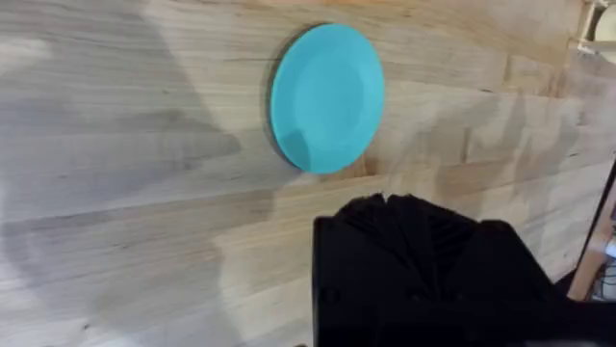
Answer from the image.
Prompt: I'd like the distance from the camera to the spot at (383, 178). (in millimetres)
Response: Somewhere near 353 millimetres.

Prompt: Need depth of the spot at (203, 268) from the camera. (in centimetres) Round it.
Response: I'd estimate 26 centimetres.

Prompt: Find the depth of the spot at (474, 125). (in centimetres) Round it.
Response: Approximately 43 centimetres.

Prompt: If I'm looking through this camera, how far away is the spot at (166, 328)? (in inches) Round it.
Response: The depth is 10 inches.

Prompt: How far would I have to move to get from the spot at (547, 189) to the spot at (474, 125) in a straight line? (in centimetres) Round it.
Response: About 34 centimetres.

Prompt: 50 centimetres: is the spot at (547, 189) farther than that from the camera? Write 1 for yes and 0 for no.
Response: 1

